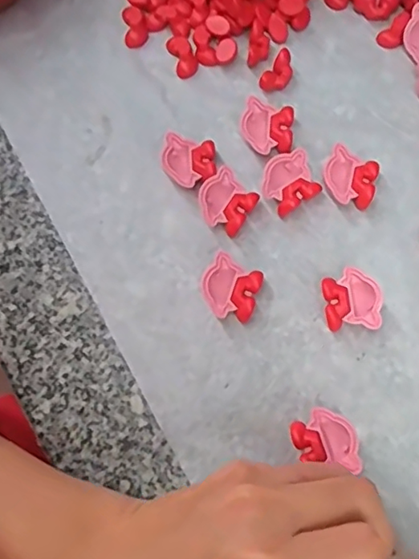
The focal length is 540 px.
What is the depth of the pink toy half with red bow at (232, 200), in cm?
33.6
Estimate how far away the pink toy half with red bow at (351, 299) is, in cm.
31.8
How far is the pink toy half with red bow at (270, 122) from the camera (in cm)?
35.1
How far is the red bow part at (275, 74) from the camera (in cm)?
36.5
